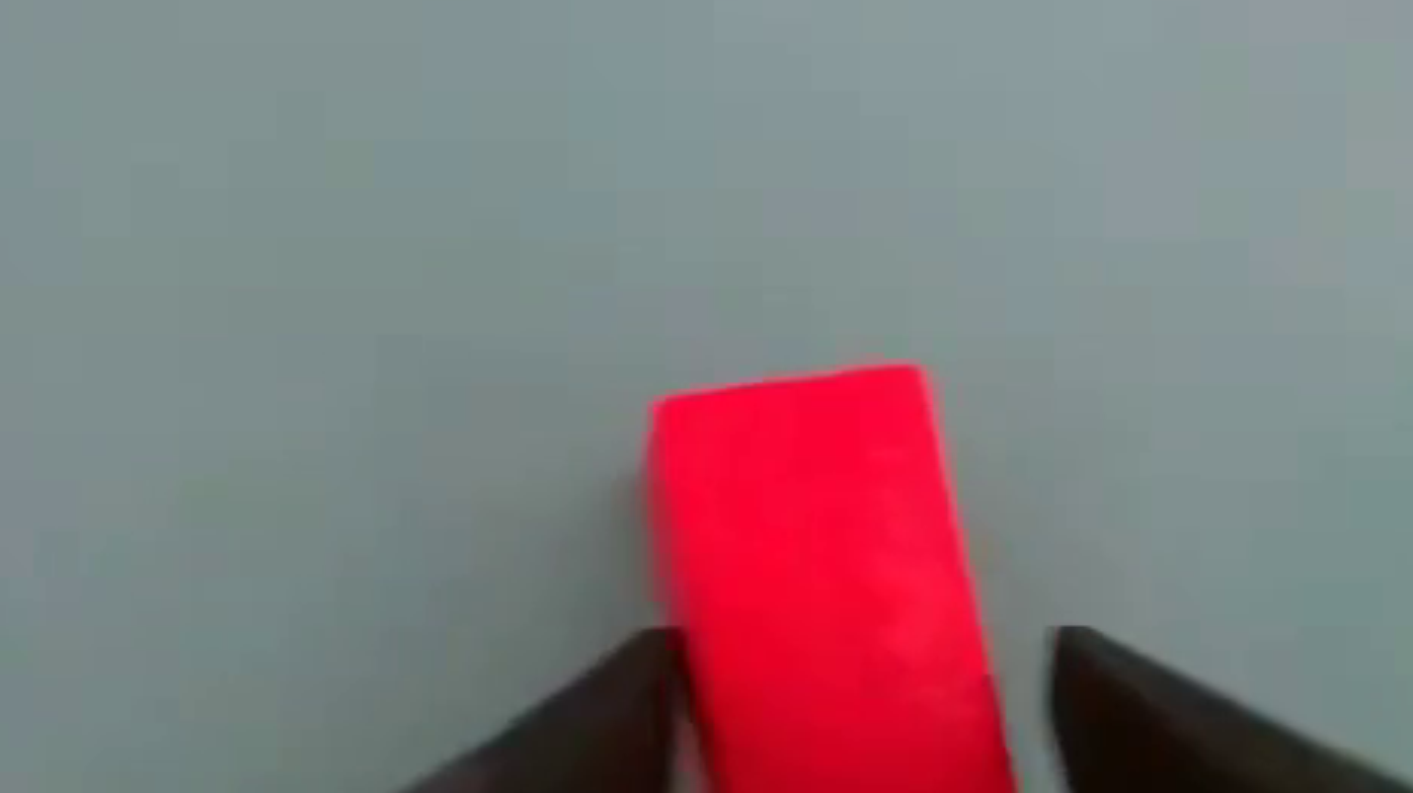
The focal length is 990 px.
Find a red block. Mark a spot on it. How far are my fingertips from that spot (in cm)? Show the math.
Where the fingertips would meet: at (863, 668), depth ~ 10.9 cm
Red block: at (806, 527), depth ~ 9.4 cm
Ahead = object depth - fingertip depth = 9.4 - 10.9 = -1.5 cm
Right of the fingertips ~ -0.7 cm
Down from the fingertips ~ -1.6 cm
Total distance = sqrt(ahead**2 + right**2 + down**2) = sqrt((-1.5)**2 + (-0.7)**2 + (-1.6)**2) = 2.3 cm
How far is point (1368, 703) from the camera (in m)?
0.137
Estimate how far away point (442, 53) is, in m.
0.135
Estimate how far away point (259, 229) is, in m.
0.125
